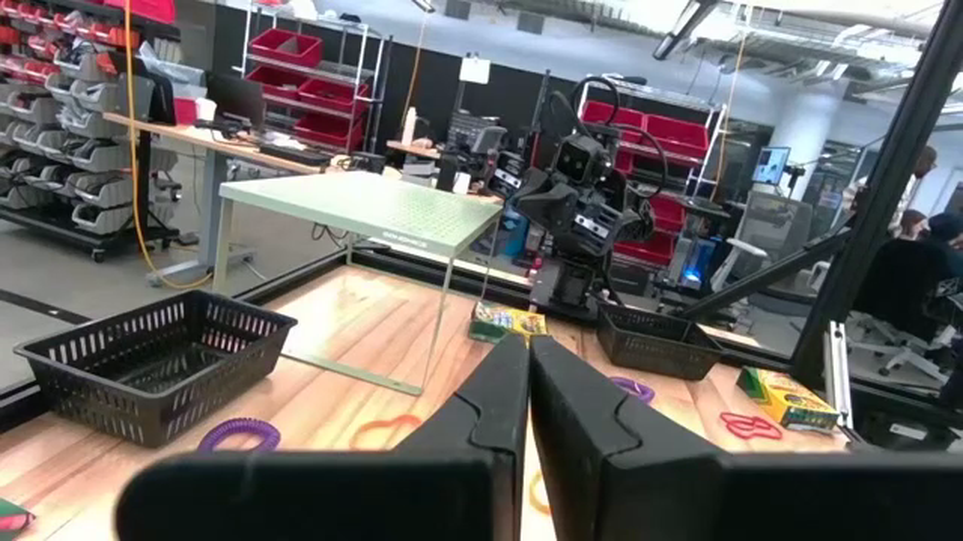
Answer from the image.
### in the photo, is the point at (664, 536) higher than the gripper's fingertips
no

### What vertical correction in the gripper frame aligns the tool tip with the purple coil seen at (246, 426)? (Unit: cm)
down 17.5 cm

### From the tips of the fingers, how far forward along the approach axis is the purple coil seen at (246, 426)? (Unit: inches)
8.1 in

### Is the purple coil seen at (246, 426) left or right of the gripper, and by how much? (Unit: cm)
left 19.0 cm

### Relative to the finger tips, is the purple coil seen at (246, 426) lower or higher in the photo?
lower

